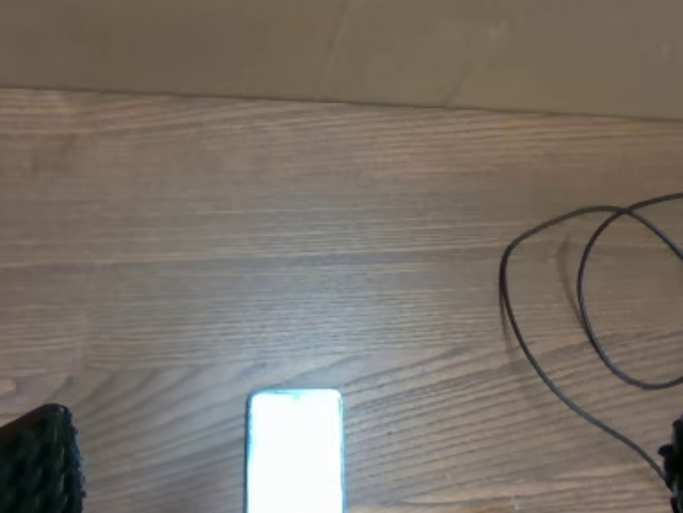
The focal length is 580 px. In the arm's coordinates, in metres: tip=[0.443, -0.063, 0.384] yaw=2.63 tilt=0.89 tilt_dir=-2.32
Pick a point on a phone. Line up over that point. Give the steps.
Phone: at (295, 430)
Going straight down, the gripper lands at: (211, 466)
Error right in the picture ≈ 0.061 m
Error up in the picture ≈ 0.028 m
Picture right, in the arm's axes = (cos(yaw), sin(yaw)) = (cos(2.63), sin(2.63)) = (-0.872, 0.490)
Picture up, in the arm's axes = (-sin(yaw), cos(yaw)) = (-0.490, -0.872)
Move = error right * picture right + error up * picture up = 0.061 * (-0.872, 0.490) + 0.028 * (-0.490, -0.872) = (-0.067, 0.005) m
Target = tip + move = (0.443, -0.063) + (-0.067, 0.005) = (0.376, -0.058) m
Distance to move = sqrt((-0.067)^2 + 0.005^2) = 0.067 m
Already lined up (within 0.02 m)? 0.067 >= 0.02, so no
